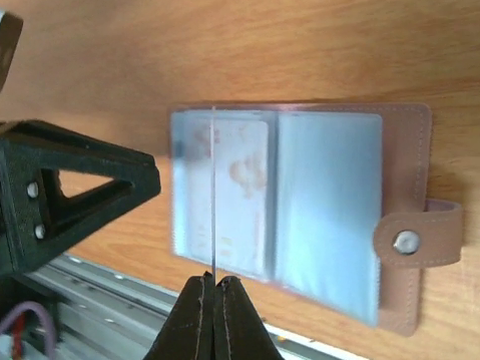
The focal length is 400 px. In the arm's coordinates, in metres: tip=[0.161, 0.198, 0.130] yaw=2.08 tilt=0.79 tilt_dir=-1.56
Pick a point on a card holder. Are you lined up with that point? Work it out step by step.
Card holder: pixel (417, 235)
Going straight down, the gripper lands at: (366, 218)
Gap right in the picture ≈ 0.022 m
Gap up in the picture ≈ -0.001 m
Picture right, in the arm's axes = (cos(yaw), sin(yaw)) = (cos(2.08), sin(2.08)) = (-0.487, 0.873)
Picture up, in the arm's axes = (-sin(yaw), cos(yaw)) = (-0.873, -0.487)
Move = gap right · picture right + gap up · picture up = 0.022 · (-0.487, 0.873) + (-0.001) · (-0.873, -0.487) = (-0.010, 0.020) m
Goal = tip + move = (0.161, 0.198) + (-0.010, 0.020) = (0.151, 0.218) m
Length of the move = √((-0.010)² + 0.020²) = 0.022 m
Lined up (within 0.02 m)? 0.022 ≥ 0.02, so no
